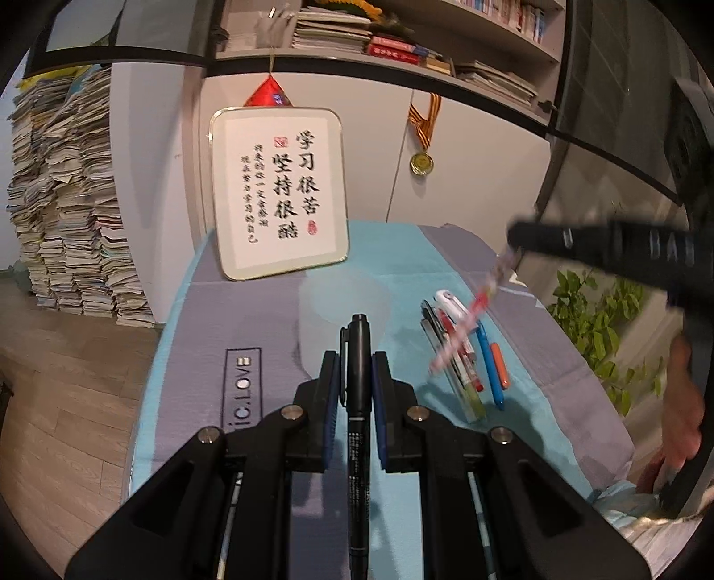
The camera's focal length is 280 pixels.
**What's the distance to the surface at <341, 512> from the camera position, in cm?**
15.6

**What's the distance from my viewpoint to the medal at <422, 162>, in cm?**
64.7

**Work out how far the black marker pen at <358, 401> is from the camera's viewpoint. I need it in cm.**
10.5

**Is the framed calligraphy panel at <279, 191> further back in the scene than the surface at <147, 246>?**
nope

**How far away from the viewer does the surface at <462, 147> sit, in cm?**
64.3

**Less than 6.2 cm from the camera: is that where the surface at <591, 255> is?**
nope

